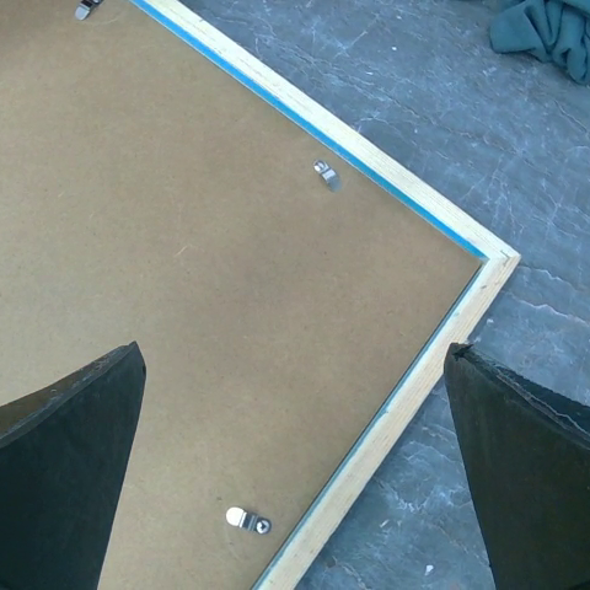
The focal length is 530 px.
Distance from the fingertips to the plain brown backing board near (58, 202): 0.213 m.
